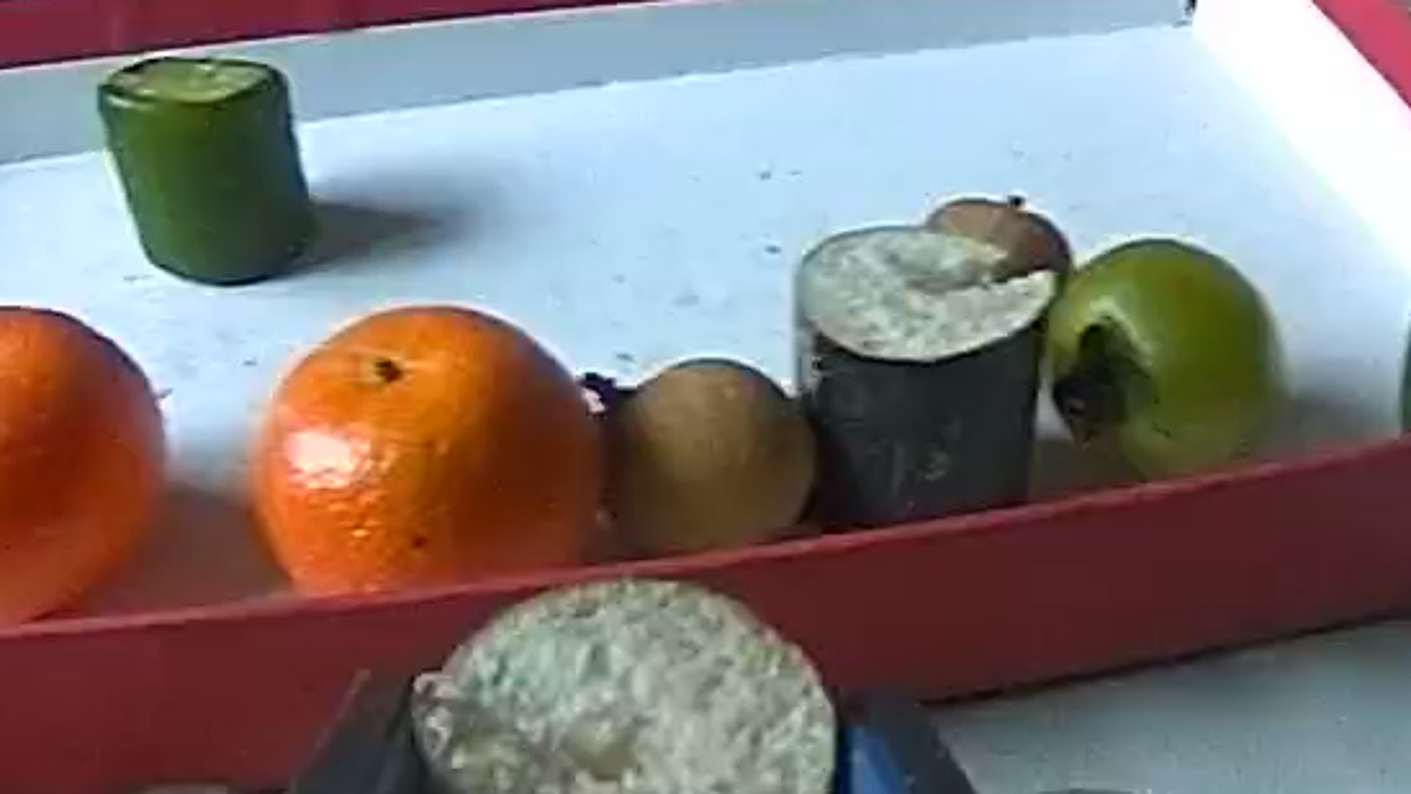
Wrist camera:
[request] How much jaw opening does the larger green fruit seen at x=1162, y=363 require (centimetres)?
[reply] 3.5 centimetres, roughly.
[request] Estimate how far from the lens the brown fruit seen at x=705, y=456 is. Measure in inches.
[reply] Roughly 9.6 inches.
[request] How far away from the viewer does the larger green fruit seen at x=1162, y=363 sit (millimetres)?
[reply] 256 millimetres from the camera.
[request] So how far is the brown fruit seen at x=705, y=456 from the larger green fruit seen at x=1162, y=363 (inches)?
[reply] I get 2.6 inches.
